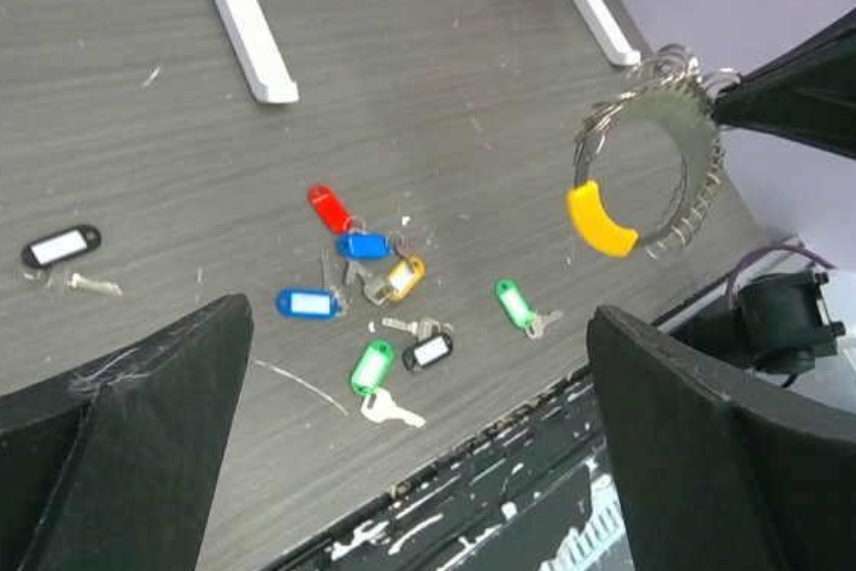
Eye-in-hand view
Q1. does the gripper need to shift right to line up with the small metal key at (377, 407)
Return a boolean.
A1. False

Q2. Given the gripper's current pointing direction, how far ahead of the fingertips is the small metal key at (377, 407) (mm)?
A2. 108 millimeters.

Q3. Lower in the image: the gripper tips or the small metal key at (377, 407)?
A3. The small metal key at (377, 407).

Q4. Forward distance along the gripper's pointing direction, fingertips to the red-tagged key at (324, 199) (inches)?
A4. 10.3 inches.

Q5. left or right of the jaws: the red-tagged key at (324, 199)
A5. Left.

